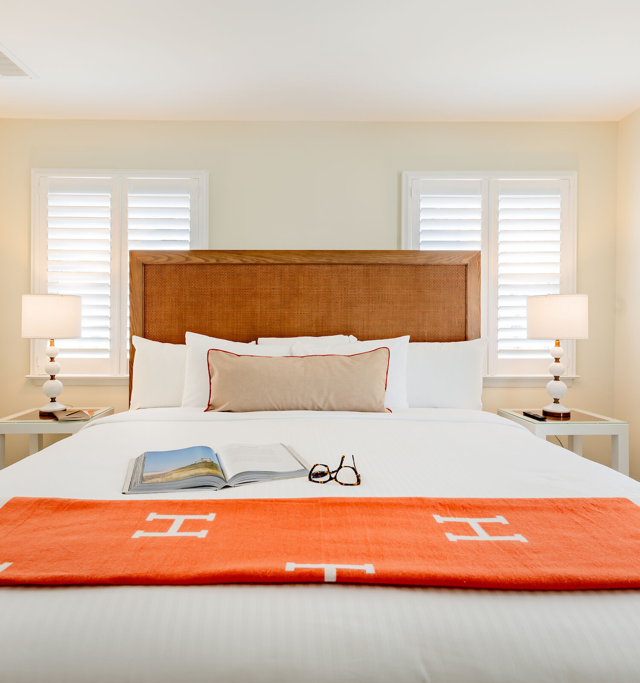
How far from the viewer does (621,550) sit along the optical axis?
89cm

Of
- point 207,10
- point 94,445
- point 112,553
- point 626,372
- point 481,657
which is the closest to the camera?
point 481,657

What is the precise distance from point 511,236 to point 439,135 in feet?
2.62

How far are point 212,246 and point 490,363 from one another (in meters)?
1.94

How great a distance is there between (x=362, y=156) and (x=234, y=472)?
2.43 meters

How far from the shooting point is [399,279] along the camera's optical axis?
300 cm

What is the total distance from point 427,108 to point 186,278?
1779mm

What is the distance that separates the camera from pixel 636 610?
0.74 metres

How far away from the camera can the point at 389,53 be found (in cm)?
237

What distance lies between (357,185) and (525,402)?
177 centimetres

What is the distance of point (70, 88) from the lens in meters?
2.71

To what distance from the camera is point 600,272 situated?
3.15 m

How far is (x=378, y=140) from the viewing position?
3.14 metres

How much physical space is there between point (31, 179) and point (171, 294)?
1.17 metres

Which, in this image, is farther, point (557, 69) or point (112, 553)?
point (557, 69)

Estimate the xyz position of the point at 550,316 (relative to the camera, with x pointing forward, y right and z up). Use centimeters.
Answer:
(273, 129, 14)

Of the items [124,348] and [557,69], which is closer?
[557,69]

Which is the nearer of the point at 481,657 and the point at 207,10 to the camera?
the point at 481,657

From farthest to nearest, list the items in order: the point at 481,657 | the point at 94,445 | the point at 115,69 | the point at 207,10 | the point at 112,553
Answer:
the point at 115,69 → the point at 207,10 → the point at 94,445 → the point at 112,553 → the point at 481,657

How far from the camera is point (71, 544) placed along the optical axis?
2.93 feet

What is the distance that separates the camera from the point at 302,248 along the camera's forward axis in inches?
123

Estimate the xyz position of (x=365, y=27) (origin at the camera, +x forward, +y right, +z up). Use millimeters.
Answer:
(2162, 199, 1389)

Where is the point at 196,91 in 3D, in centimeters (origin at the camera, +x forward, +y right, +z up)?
(274, -70, 140)
